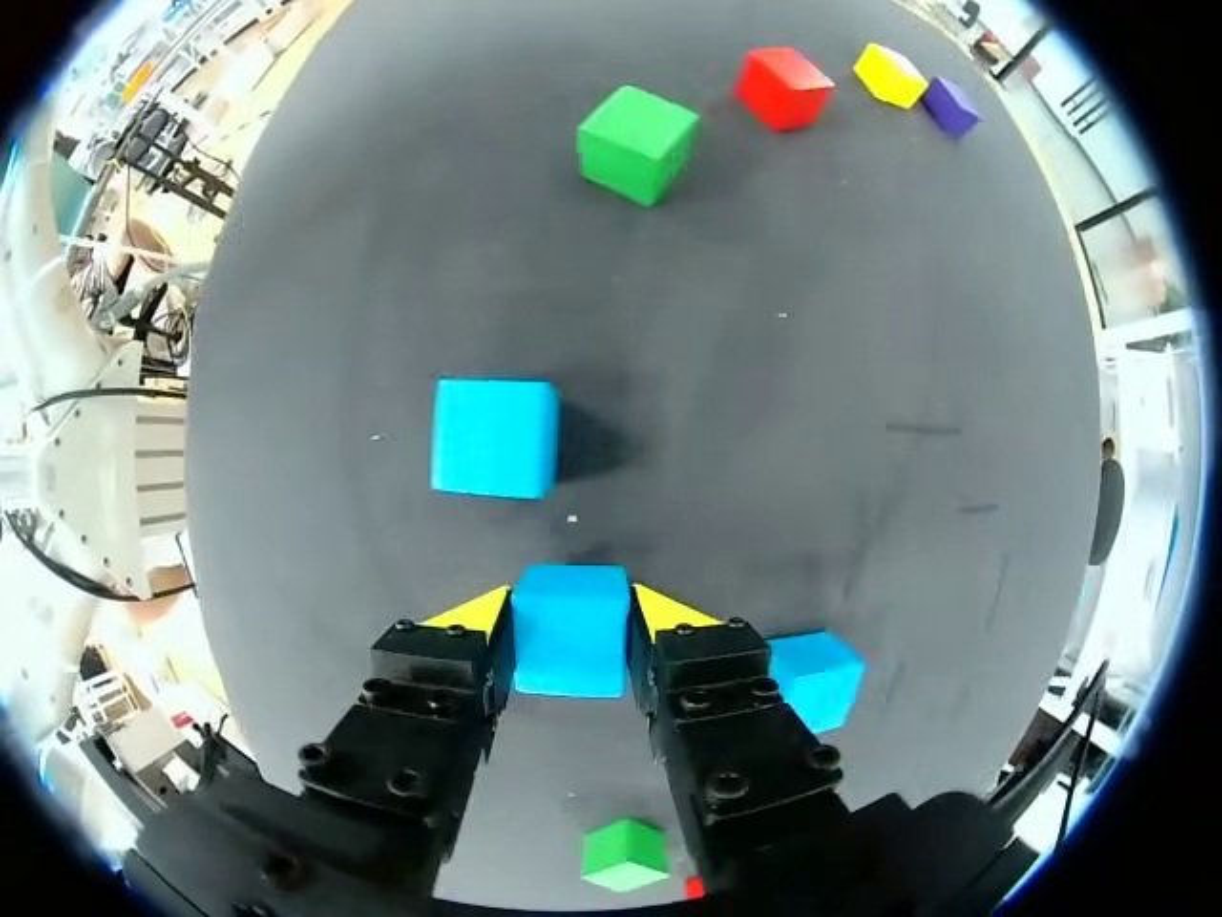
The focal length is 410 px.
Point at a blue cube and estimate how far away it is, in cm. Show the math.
Position in the image: (493, 425)
Opposite edges: (493, 495), (497, 380)
Size in pixels = √((497 − 493)² + (495 − 380)²) = 115 px
Actual size ≈ 2.9 cm
Distance from the camera = focal length × actual size / size in pixels = 410 × 2.9 / 115 = 10.3 cm
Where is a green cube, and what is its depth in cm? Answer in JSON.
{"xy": [634, 142], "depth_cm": 9.9}
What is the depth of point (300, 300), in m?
0.135
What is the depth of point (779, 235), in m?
0.125
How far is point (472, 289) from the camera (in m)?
0.131
